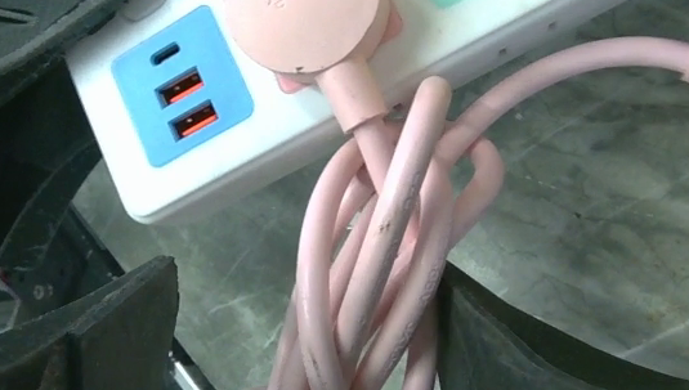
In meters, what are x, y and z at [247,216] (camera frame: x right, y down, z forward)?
(-0.050, 0.011, 0.289)

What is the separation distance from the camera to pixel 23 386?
72mm

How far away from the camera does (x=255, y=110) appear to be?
0.140m

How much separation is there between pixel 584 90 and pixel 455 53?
0.306 ft

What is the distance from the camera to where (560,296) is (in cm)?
20.5

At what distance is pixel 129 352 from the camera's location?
11.0 centimetres

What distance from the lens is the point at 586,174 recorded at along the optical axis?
0.200 m

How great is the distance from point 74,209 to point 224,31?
0.955 feet

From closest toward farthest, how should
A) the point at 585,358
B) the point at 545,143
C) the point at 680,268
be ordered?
the point at 585,358, the point at 680,268, the point at 545,143

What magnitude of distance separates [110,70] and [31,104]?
0.064 m

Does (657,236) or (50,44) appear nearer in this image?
(50,44)

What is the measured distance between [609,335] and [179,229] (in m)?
0.225

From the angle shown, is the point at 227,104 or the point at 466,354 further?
the point at 227,104

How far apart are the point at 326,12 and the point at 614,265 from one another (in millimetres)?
138

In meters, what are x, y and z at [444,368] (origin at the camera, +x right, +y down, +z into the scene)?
(0.022, 0.039, 0.126)

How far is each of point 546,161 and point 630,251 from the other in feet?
0.137

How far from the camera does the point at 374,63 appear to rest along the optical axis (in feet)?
0.432

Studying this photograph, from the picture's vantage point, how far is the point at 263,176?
0.490 feet

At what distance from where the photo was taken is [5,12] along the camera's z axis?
0.490 feet

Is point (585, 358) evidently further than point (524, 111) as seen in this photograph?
No

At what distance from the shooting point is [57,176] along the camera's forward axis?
0.641 feet

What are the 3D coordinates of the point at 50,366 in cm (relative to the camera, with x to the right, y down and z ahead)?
(-4.3, 2.5, 7.9)

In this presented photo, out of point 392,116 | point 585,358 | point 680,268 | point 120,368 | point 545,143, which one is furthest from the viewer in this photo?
point 545,143
